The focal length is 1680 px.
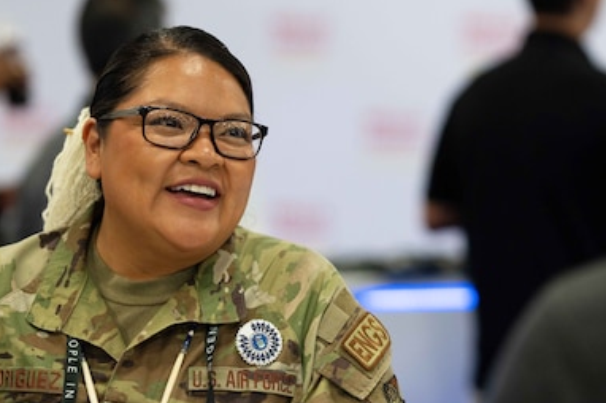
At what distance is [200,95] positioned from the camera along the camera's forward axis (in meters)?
2.41

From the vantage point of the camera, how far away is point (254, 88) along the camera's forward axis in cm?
259

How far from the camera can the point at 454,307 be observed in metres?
5.04

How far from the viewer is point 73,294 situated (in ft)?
7.90

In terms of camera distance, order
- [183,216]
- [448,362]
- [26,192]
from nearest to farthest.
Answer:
[183,216] < [26,192] < [448,362]

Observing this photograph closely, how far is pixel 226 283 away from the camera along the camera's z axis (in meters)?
2.42

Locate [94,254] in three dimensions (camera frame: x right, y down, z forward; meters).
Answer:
(-0.30, 0.08, 2.47)

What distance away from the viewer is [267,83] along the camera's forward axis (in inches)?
277

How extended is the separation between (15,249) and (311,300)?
0.45m

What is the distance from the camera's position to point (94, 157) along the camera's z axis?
8.17 feet

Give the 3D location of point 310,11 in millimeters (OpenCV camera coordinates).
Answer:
(31, -796, 7093)

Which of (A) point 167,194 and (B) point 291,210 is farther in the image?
(B) point 291,210

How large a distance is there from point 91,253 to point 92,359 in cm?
19

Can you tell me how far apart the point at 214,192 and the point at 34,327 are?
12.5 inches

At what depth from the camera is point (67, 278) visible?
2.43 meters

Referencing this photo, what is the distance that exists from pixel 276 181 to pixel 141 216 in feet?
15.3

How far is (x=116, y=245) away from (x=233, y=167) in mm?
214

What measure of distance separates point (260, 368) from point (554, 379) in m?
1.19

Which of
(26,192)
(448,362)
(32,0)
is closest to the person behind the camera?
(26,192)

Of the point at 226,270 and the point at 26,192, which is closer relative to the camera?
the point at 226,270

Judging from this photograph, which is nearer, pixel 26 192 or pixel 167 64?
pixel 167 64

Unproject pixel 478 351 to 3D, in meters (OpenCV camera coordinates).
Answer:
(0.49, 0.42, 4.66)

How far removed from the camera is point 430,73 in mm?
7170
